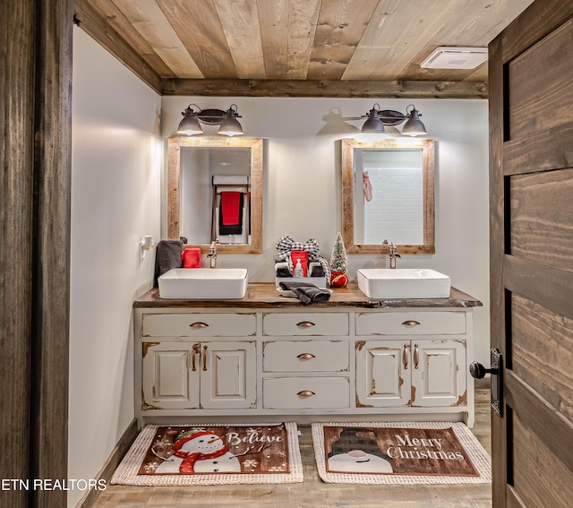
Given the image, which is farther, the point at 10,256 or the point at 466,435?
the point at 466,435

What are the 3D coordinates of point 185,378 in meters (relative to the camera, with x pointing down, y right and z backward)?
(0.78, -0.63, -2.74)

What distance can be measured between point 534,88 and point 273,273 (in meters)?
2.54

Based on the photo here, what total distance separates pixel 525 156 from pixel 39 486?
45.9 inches

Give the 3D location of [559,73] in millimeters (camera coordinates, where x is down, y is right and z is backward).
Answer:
(-368, 555, -891)

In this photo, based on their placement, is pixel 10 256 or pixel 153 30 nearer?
pixel 10 256

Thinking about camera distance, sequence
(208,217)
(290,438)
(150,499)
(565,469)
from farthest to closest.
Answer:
(208,217)
(290,438)
(150,499)
(565,469)

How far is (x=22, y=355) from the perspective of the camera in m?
0.63

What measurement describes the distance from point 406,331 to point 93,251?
74.2 inches

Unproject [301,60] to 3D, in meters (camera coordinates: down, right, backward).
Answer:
(-1.25, 0.10, -2.82)

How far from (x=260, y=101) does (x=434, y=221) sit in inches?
63.5

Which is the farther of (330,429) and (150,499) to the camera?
(330,429)

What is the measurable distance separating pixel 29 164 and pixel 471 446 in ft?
8.96

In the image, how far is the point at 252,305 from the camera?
2729mm

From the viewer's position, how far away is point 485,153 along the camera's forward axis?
336 cm

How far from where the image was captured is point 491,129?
4.08 ft

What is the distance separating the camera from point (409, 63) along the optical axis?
2891mm

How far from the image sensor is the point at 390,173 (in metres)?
3.36

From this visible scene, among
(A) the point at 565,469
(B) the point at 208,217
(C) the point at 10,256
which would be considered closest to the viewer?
(C) the point at 10,256

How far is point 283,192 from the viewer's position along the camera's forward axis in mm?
3361

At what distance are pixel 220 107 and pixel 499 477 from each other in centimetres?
293

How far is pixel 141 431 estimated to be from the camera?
2729 millimetres

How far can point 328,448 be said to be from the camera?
2.54m
